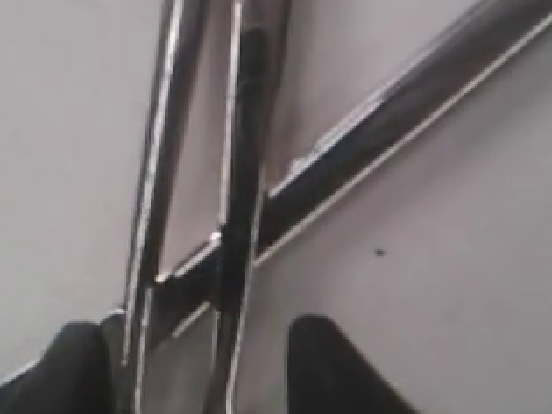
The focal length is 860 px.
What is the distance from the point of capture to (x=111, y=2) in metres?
0.145

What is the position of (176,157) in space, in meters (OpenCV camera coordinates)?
(-0.017, -0.009, 0.148)

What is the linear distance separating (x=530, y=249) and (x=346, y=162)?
3.6 cm

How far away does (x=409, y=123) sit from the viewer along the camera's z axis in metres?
0.148

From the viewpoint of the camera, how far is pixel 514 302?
0.157 meters

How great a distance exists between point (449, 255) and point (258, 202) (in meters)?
0.035

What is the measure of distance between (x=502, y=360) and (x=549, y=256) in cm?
2.0

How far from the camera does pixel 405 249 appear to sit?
15.4 centimetres

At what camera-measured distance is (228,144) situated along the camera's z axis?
146 millimetres

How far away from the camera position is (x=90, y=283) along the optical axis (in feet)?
0.498

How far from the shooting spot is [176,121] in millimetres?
147

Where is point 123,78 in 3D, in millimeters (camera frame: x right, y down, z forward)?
(-26, -22, 147)

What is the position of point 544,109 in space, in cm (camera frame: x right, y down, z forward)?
(4.5, -1.6, 15.2)

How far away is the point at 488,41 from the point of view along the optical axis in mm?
147

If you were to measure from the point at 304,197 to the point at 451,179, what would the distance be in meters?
0.025

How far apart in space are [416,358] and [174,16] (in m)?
0.073

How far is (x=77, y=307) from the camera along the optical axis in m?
0.152
